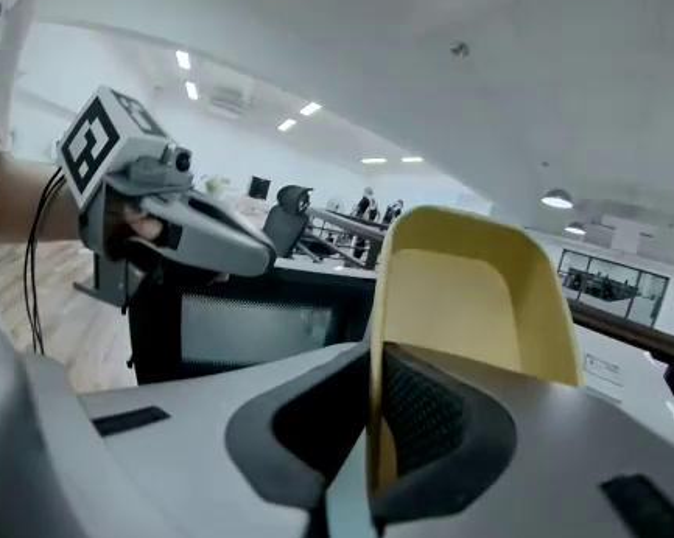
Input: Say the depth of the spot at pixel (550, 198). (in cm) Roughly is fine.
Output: ~268 cm
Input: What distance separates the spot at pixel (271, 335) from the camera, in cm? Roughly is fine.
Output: ~36 cm
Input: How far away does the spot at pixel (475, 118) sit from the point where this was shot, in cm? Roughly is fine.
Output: ~281 cm
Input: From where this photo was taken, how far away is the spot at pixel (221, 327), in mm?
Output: ~327 mm
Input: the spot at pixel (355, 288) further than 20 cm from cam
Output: Yes
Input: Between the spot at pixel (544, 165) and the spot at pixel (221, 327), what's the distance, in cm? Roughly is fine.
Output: ~570 cm
